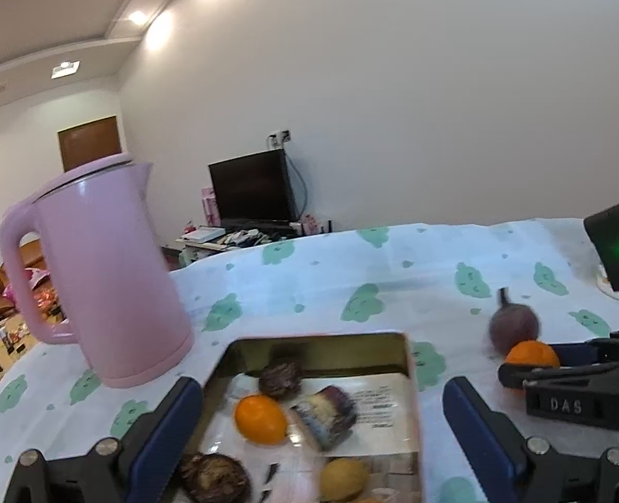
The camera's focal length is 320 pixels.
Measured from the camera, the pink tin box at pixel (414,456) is 0.162 m away.
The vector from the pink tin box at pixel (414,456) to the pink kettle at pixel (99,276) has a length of 0.303 m.
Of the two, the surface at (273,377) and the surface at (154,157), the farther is the surface at (154,157).
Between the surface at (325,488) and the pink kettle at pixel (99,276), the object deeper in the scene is the pink kettle at pixel (99,276).
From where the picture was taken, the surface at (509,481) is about 0.052 m away.
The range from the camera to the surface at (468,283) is 0.362 m.
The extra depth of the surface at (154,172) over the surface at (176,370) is 2.860 m.
